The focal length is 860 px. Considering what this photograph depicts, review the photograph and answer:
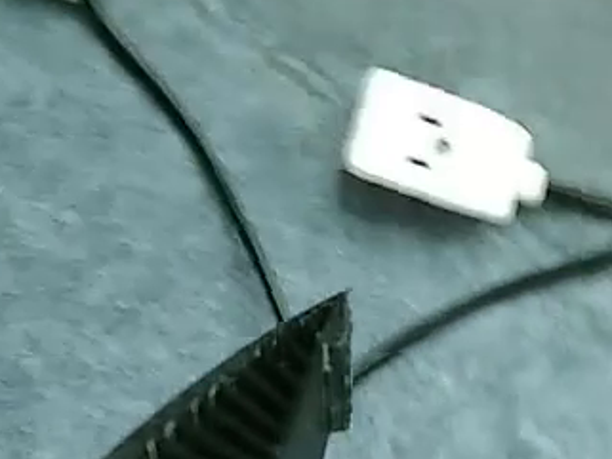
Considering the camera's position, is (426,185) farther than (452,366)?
No

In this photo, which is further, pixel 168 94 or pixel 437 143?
pixel 168 94

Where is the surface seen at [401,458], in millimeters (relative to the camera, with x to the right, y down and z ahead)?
(29, 69, 260)

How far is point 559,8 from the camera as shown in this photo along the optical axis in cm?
25.3

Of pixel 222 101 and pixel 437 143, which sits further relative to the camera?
pixel 222 101

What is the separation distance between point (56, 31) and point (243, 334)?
107 millimetres

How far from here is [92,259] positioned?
268 mm

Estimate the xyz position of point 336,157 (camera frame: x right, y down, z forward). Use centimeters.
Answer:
(0.9, -2.2, 25.9)

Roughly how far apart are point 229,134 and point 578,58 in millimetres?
108

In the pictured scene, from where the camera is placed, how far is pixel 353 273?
10.21 inches

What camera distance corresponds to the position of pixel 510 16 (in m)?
0.255

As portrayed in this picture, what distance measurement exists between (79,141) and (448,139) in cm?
11.2

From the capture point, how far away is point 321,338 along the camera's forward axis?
11.9 centimetres

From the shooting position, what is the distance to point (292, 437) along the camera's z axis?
0.345ft

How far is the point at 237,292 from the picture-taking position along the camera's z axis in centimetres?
26.3

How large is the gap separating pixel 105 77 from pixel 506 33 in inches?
4.80

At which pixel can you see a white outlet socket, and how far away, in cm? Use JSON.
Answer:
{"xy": [435, 145], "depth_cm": 23.5}

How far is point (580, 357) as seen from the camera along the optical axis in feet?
0.832
